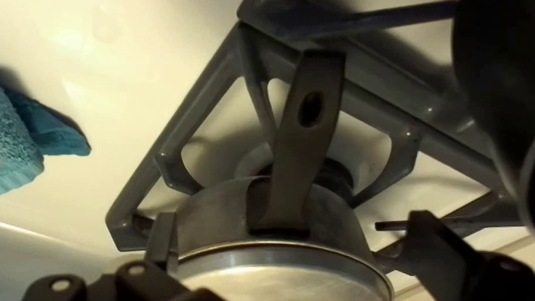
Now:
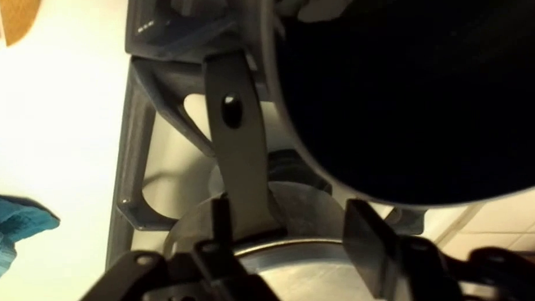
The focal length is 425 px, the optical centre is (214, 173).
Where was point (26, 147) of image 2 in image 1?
[94, 70]
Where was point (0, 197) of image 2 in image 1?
[45, 108]
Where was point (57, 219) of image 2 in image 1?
[89, 148]
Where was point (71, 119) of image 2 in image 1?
[151, 59]
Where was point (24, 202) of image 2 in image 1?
[66, 121]
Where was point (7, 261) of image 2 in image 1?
[33, 173]
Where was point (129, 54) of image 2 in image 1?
[238, 18]
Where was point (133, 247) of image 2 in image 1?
[145, 198]
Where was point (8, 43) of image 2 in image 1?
out of view
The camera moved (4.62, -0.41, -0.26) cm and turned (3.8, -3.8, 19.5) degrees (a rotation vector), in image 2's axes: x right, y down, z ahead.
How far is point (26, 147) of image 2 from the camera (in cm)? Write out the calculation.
In image 1: (94, 70)
Lens distortion: small
Without the rotation = (94, 70) rotated by (-3.8, 3.8, -19.5) degrees = (103, 140)
Disparity in x = 103 - 26 = 77 px
Pixels from centre = 103 - 214 = -111 px
Depth = (focal length · move right - pixels from centre · move ahead) / disparity = (425 · 4.62 - (-111) · (-0.26)) / 77 = (1963.5 - 28.86) / 77 = 1934.64 / 77 = 25.1 cm
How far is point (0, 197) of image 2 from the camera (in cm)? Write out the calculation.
In image 1: (45, 108)
Lens distortion: small
Without the rotation = (45, 108) rotated by (-3.8, 3.8, -19.5) degrees = (70, 191)
Disparity in x = 70 - 0 = 70 px
Pixels from centre = 70 - 214 = -144 px
Depth = (focal length · move right - pixels from centre · move ahead) / disparity = (425 · 4.62 - (-144) · (-0.26)) / 70 = (1963.5 - 37.44) / 70 = 1926.06 / 70 = 27.5 cm
